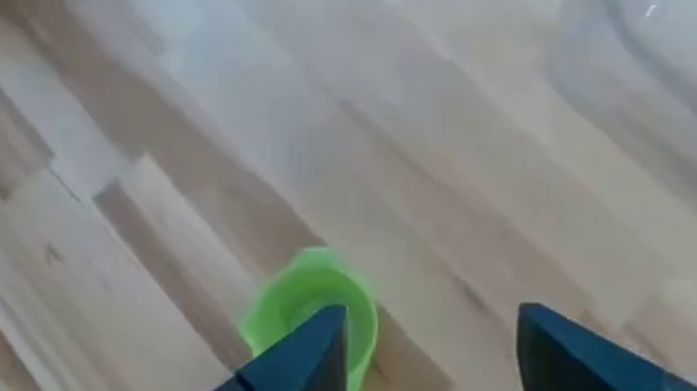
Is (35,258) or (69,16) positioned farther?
(69,16)

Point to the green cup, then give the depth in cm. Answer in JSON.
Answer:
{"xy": [289, 294], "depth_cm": 30.3}

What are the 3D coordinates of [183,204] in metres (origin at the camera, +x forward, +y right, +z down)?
(0.345, -0.100, 0.006)

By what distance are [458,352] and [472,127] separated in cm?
13.4

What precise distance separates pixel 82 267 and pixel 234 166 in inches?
4.31

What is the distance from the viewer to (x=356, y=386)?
0.295 metres

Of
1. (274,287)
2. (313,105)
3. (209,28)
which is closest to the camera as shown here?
(274,287)

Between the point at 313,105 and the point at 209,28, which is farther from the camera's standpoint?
the point at 209,28

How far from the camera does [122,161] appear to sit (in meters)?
0.360

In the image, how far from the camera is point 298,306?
30.5 cm

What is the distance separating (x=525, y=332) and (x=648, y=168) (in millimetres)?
261

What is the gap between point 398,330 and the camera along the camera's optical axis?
305 millimetres

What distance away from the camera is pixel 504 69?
13.53 inches

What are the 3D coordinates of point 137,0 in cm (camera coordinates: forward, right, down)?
(39.5, -14.3, -13.2)

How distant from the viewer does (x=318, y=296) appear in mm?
304

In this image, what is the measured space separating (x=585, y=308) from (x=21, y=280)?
33.3 cm

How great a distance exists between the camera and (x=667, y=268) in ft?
0.967

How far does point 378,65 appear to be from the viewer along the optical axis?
0.356m
